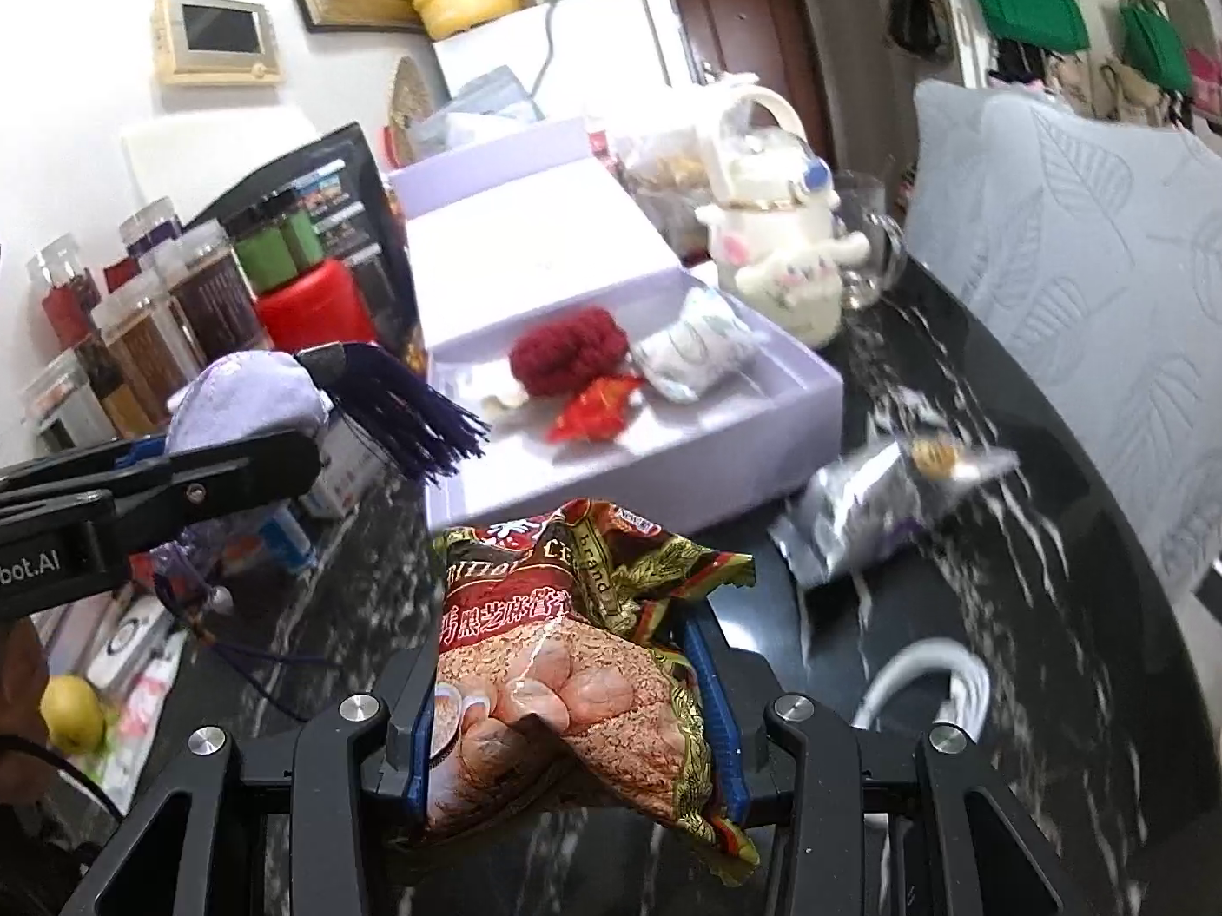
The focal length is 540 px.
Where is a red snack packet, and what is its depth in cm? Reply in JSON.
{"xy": [595, 416], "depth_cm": 33.6}
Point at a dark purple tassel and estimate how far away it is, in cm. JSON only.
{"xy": [416, 424], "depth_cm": 19.1}
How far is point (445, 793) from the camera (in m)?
0.066
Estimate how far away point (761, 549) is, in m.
0.252
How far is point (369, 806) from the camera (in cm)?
6.2
